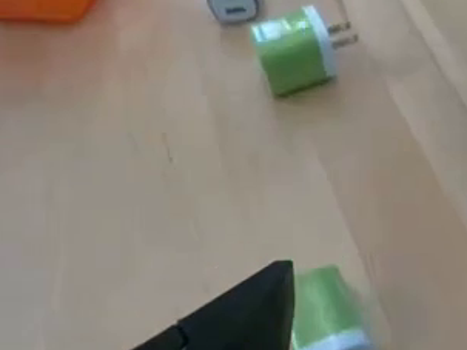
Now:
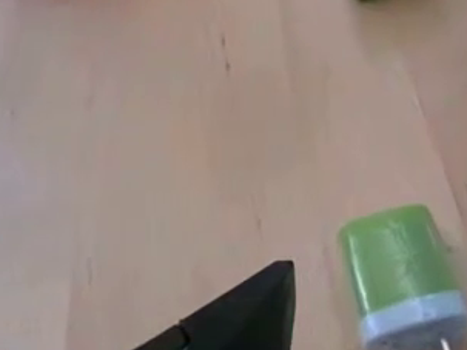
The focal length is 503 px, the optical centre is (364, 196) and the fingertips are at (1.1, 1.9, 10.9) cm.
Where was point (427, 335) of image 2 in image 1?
out of view
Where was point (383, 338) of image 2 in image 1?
out of view
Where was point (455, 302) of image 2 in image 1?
[359, 335]
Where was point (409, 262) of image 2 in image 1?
[325, 308]
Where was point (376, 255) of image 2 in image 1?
[302, 304]
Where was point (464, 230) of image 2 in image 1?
[367, 276]
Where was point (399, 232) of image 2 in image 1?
[317, 285]
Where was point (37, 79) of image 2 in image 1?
out of view
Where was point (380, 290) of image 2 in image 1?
[305, 331]
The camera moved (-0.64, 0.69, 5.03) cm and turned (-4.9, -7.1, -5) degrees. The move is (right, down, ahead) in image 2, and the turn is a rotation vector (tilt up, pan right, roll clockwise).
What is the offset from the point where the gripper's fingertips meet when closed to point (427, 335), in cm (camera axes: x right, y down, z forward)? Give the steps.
Match in image 1: out of view, so can't triangulate
Estimated depth ≈ 12.8 cm
Right of the camera = (x − centre x) × depth / focal length = (427 − 364) × 12.8 / 503 = 1.6 cm
Down from the camera = (y − centre y) × depth / focal length = (335 − 196) × 12.8 / 503 = 3.5 cm
Offset = (right, down, depth) − fingertips = (1.6, 3.5, 12.8) − (1.1, 1.9, 10.9) = (0.5, 1.6, 1.9) cm
Between the fingers? no
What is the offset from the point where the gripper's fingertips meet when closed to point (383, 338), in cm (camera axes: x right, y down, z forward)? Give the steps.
Match in image 1: out of view, so can't triangulate
Estimated depth ≈ 12.5 cm
Right of the camera = (x − centre x) × depth / focal length = (383 − 364) × 12.5 / 503 = 0.5 cm
Down from the camera = (y − centre y) × depth / focal length = (338 − 196) × 12.5 / 503 = 3.5 cm
Offset = (right, down, depth) − fingertips = (0.5, 3.5, 12.5) − (1.1, 1.9, 10.9) = (-0.6, 1.6, 1.6) cm
Between the fingers? no
